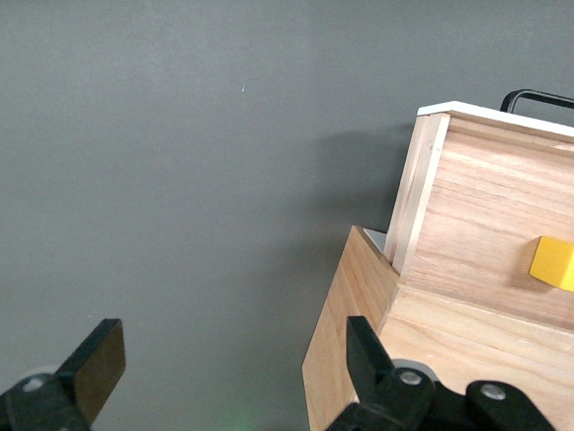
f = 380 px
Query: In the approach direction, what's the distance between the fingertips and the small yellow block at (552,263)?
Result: approx. 0.25 metres
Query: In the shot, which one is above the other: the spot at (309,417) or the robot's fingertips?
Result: the robot's fingertips
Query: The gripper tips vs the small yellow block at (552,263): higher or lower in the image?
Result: lower
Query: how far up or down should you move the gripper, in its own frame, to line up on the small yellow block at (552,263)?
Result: down 0.03 metres
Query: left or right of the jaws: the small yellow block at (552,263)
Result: right
